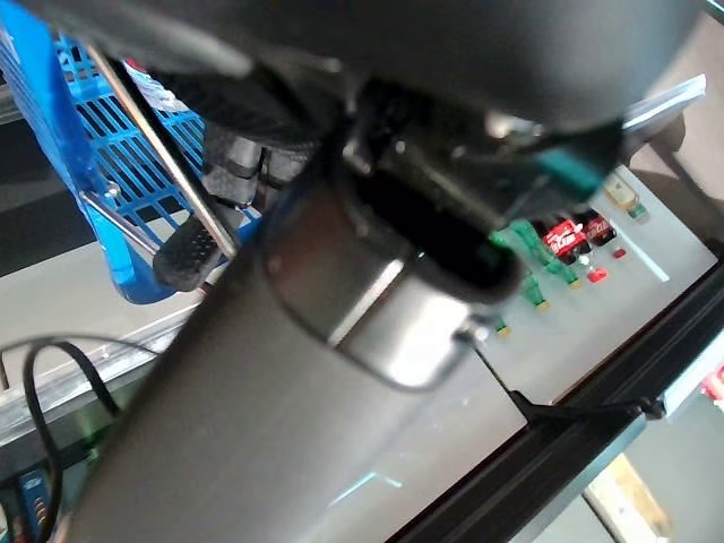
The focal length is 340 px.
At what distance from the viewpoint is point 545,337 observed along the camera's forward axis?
2.612 ft

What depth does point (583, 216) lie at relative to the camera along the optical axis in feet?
3.045

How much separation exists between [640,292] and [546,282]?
249 millimetres

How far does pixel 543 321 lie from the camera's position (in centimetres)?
81.2

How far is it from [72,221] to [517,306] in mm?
974

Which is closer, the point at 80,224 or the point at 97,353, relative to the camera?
the point at 97,353

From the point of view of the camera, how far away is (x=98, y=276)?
0.701 meters

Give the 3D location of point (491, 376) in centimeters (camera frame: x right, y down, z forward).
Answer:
(27.7, 18.6, 74.9)

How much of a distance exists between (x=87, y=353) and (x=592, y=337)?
94.9cm

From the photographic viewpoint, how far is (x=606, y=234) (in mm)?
909

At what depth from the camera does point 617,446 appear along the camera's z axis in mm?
460

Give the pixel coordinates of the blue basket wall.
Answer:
(79,146)

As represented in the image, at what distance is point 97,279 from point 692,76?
5.581 feet

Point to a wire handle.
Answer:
(158,146)

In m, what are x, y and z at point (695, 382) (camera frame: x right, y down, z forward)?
(0.469, 0.130, 0.479)

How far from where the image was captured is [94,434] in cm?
53.0

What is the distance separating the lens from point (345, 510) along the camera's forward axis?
2.009ft
